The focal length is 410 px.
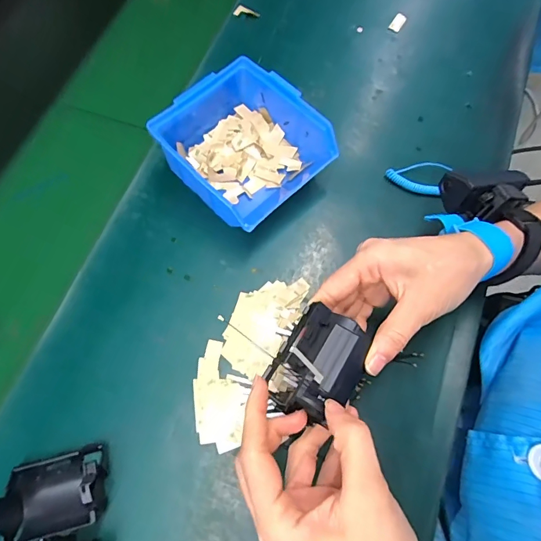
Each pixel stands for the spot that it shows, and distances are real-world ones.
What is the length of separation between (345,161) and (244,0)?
26.0 centimetres

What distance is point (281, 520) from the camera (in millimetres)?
203

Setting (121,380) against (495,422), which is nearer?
(495,422)

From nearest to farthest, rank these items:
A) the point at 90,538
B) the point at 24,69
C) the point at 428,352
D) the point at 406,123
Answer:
the point at 90,538, the point at 428,352, the point at 406,123, the point at 24,69

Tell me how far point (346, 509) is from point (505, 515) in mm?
113

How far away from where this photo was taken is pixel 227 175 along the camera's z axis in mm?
409

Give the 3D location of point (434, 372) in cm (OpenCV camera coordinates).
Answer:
(14.3, 8.9, 35.6)

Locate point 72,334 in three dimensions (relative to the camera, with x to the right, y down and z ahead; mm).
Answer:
(-170, 55, 351)

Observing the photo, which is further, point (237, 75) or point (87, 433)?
point (237, 75)

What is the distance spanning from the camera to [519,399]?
0.880 ft

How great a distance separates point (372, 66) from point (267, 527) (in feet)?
1.551

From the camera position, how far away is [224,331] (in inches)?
14.23

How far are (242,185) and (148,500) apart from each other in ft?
0.943

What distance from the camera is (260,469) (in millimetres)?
217

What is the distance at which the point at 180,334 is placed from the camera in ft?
1.183

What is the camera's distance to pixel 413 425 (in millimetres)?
339

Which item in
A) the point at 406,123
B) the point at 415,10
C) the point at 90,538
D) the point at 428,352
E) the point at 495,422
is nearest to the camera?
the point at 495,422

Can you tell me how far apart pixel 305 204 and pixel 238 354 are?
16.3 centimetres

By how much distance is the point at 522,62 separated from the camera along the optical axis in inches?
18.55

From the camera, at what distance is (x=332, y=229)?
404 millimetres

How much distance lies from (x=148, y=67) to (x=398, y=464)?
0.653 meters

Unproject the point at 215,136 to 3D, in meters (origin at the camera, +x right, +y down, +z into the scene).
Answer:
(-0.057, -0.138, 0.421)
